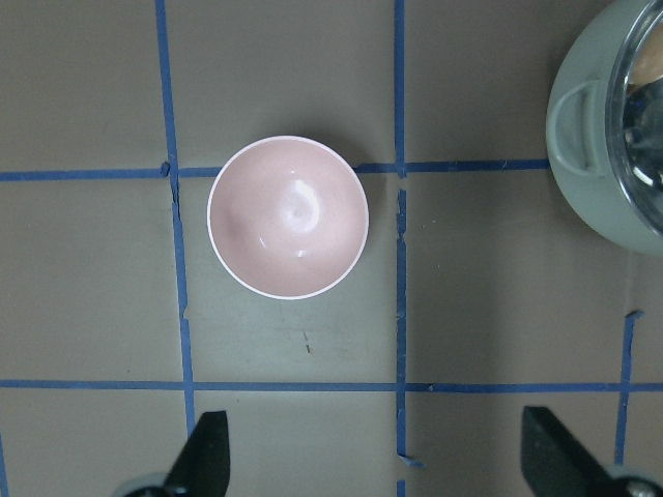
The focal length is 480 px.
> Check whether the distance from the camera to the surface at (x=488, y=288) is below 20 cm. Reply YES or NO.
NO
> Kindly provide the distance between the surface at (x=95, y=436) and the surface at (x=15, y=204).
It comes to 28.1 cm.
> I want to know how far the surface at (x=488, y=288) is from the surface at (x=5, y=105).
Around 54.7 cm.
> What's the depth of the surface at (x=641, y=200) in this frame?
It's 36.0 cm away.
